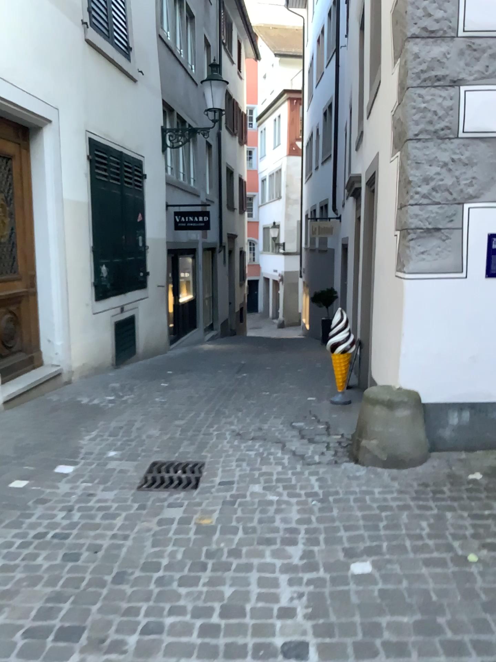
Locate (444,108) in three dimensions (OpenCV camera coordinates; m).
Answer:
(1.21, -1.32, 3.40)

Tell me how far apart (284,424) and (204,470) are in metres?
1.14

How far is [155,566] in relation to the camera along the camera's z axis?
2424 millimetres

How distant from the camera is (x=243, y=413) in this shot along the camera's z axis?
4.92 metres

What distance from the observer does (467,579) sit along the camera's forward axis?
2217mm

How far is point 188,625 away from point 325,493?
4.25 feet

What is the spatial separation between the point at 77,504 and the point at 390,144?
3.25 m

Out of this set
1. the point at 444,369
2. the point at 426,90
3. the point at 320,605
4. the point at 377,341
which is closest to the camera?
the point at 320,605

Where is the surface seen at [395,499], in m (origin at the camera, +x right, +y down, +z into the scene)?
(0.81, 0.95, 3.00)

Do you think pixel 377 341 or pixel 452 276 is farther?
pixel 377 341

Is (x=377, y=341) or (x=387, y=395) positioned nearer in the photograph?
(x=387, y=395)

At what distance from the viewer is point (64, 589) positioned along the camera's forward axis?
2.24 metres

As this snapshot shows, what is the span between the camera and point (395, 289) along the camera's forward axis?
3686 millimetres

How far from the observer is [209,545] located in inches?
102

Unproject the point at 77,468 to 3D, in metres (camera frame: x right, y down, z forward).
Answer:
(-1.11, 0.95, 3.64)

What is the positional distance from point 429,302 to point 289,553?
1864 millimetres

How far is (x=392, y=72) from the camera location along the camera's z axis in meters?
3.96

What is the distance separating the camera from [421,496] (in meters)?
3.02

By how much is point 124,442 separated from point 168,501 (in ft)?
3.81

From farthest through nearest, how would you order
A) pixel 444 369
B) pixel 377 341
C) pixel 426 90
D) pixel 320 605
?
pixel 377 341 > pixel 444 369 > pixel 426 90 > pixel 320 605

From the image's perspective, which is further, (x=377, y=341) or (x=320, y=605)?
(x=377, y=341)

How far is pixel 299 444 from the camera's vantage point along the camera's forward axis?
404cm

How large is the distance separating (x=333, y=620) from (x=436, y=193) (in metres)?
2.57
